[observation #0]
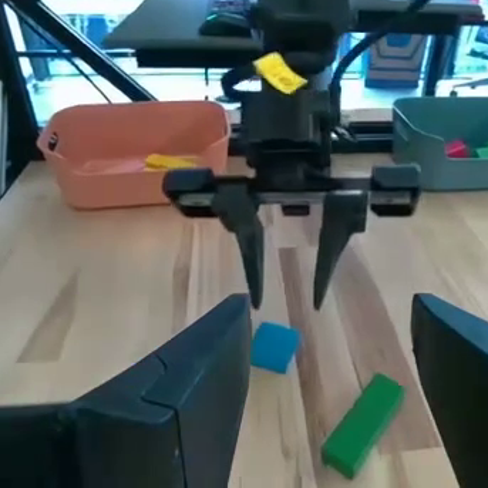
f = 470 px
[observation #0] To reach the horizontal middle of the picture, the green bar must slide left.
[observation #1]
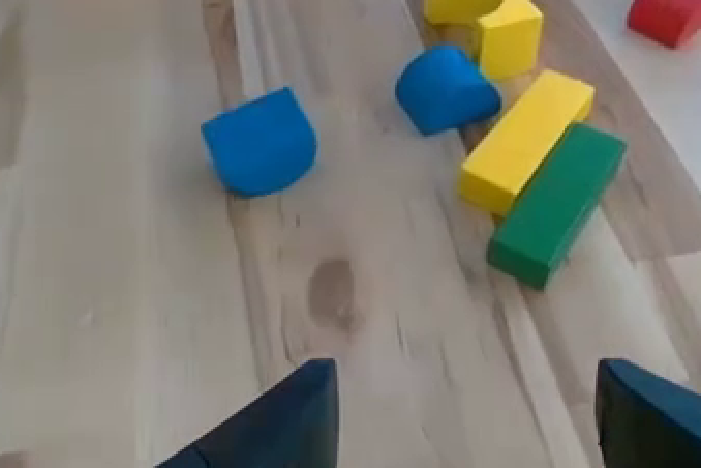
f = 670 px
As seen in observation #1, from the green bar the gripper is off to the left.
